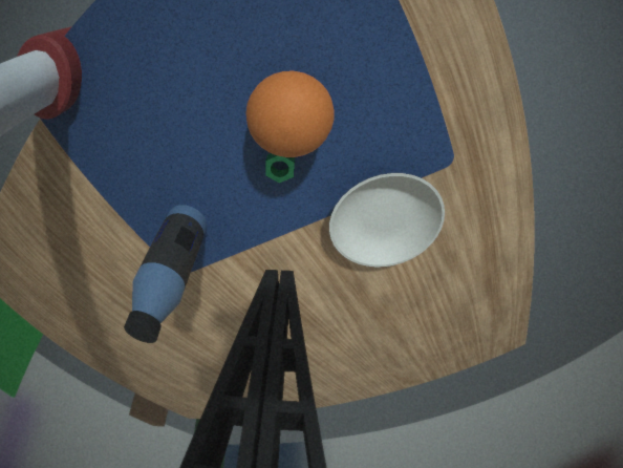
**Question:** How far apart sideways are the gripper tips and the bowl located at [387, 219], and in what direction (centimeters)? Use a full sentence.
**Answer:** I need to move sideways to line up with the bowl, and the move is 9.1 centimetres to the right.

**Question:** What advance is still needed to bring the fingertips level with the nut (centimeters)? Use a full sentence.
**Answer:** The approach depth from the fingertips to the nut is about 18.4 centimetres.

**Question:** Distance the end effector must still advance to draw even with the bowl (centimeters)? Use a full sentence.
**Answer:** The fingertips would draw even with the bowl after a forward move of 19.0 centimetres.

**Question:** Are you pointing at the ball closely enough that the miss is under 4.5 centimetres?
**Answer:** Yes

**Question:** Is the gripper lined up with the nut to within 3 centimetres?
**Answer:** No

